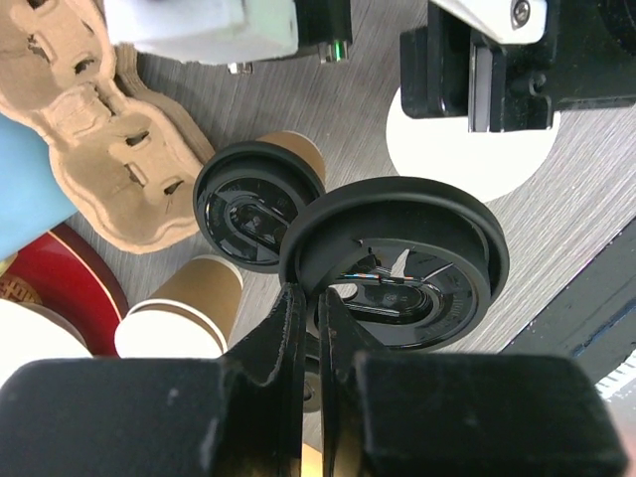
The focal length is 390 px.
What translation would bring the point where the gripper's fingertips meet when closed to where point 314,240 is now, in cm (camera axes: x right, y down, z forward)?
(0.2, -1.8, -1.2)

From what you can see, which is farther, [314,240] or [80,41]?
[80,41]

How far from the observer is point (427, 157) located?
208 mm

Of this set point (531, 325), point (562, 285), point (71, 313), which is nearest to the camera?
point (562, 285)

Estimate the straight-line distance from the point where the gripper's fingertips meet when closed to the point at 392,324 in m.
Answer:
0.038

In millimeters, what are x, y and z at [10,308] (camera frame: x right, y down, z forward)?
(-315, 70, 394)

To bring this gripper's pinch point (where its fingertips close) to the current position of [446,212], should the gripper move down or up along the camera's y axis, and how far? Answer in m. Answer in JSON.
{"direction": "up", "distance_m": 0.028}

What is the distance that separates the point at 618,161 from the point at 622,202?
0.118ft

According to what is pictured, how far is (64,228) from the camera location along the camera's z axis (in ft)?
1.249

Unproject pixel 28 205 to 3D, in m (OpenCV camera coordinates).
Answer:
(-0.204, -0.025, 0.270)

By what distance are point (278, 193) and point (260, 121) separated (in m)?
0.110

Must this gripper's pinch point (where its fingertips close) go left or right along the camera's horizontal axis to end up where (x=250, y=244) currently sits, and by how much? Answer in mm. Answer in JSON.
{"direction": "left", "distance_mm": 40}

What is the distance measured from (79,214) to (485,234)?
1.264 feet

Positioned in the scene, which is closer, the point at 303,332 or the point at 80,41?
the point at 303,332

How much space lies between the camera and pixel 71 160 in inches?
10.83

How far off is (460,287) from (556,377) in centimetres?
11.2

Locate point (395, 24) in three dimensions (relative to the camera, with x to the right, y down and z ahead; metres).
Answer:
(0.052, -0.149, 0.266)

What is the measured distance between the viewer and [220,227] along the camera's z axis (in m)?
0.245

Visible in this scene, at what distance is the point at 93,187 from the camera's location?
0.286 metres

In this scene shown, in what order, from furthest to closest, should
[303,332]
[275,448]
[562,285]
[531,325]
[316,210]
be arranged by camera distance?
[531,325] > [562,285] > [316,210] > [303,332] > [275,448]

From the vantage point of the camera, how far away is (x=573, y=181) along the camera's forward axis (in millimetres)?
303

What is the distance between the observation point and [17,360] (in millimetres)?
454

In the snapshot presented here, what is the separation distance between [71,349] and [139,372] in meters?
0.475

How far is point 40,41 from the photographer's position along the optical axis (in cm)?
27.1

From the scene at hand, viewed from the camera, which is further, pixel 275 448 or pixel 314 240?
pixel 314 240

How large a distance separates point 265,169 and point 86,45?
6.73 inches

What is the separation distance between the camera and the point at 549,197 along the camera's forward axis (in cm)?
31.2
